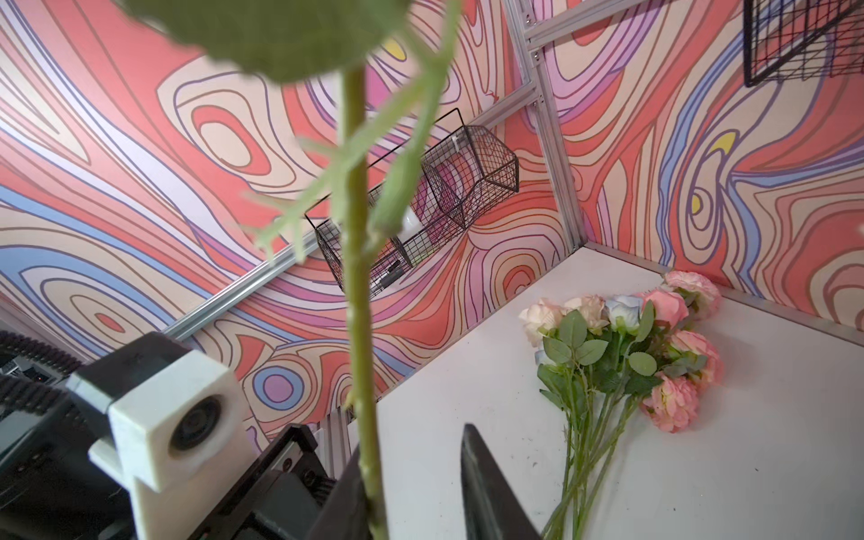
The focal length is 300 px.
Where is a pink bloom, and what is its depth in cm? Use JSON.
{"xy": [670, 406], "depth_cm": 38.6}
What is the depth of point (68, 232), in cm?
49.5
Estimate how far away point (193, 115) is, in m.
0.50
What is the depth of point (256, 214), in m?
0.57
